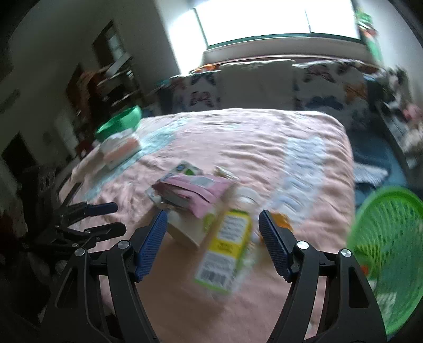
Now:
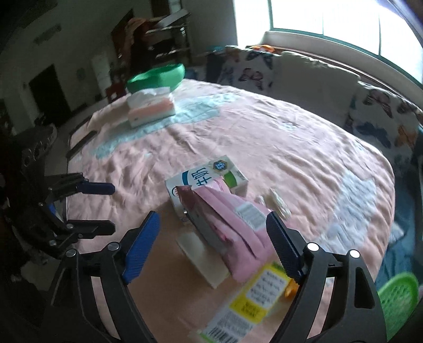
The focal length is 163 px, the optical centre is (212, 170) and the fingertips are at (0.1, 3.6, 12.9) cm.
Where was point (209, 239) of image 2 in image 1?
[178, 203]
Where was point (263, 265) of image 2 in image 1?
[222, 210]
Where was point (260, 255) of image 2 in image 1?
[212, 200]
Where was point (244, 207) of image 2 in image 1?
[196, 178]
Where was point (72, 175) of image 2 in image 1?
[77, 205]
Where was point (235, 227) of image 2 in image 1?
[191, 189]
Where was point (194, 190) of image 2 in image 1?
[163, 182]
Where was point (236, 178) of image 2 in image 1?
[193, 171]
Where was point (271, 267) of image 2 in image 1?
[229, 212]
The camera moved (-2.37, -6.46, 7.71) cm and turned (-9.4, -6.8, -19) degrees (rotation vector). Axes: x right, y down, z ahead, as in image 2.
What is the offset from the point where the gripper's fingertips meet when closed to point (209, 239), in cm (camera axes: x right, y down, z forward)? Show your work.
Same point in image 1: (178, 203)
Lens distortion: small
Without the rotation = (178, 203) rotated by (9.4, 6.8, 19) degrees = (194, 167)
Shift in y = 167 - 239 = -72 px
Pixels from centre = 167 - 170 = -3 px
Depth = (focal length * move down - pixels from centre * move ahead) / shift = (163 * (-6.46) - (-3) * 7.71) / (-72) = (-1052.98 - (-23.13)) / (-72) = -1029.85 / (-72) = 14.3 cm
Right of the camera ≈ -0.3 cm
Down from the camera ≈ 6.5 cm
From the fingertips = (right, down, depth) - fingertips = (-0.3, 6.5, 14.3) - (0.1, 3.6, 12.9) = (-0.4, 2.9, 1.4) cm
Between the fingers? no
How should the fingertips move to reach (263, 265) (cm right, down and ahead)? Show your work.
Same point in image 1: (222, 210)
Lens distortion: too large to triangulate
Depth by eye ≈ 13.3 cm
Right of the camera ≈ 4.9 cm
Down from the camera ≈ 9.3 cm
From the fingertips = (right, down, depth) - fingertips = (4.9, 9.3, 13.3) - (0.1, 3.6, 12.9) = (4.8, 5.7, 0.4) cm
Between the fingers? no
